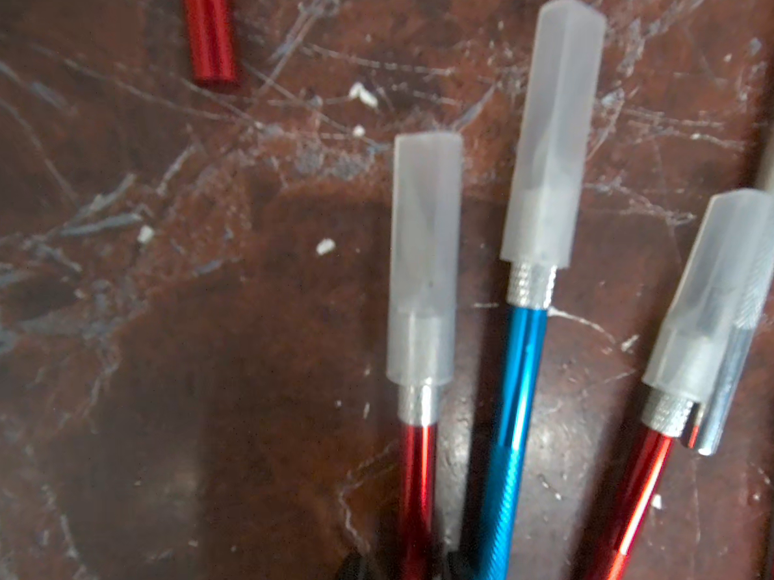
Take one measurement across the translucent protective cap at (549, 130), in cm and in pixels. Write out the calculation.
Actual span ≈ 1.2 cm
Edges: (521, 126), (588, 136)
Span in the image = √((588 - 521)² + (136 - 126)²) = 68 px
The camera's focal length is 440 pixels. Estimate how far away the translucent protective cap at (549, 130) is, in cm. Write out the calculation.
Depth = focal length × actual span / span in the image = 440 × 1.2 / 68 = 7.8 cm
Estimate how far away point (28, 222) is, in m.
0.072
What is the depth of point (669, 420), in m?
0.093
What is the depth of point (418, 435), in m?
0.084
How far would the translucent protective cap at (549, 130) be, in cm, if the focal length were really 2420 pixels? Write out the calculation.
Depth = focal length × actual span / span in the image = 2420 × 1.2 / 68 = 42.7 cm
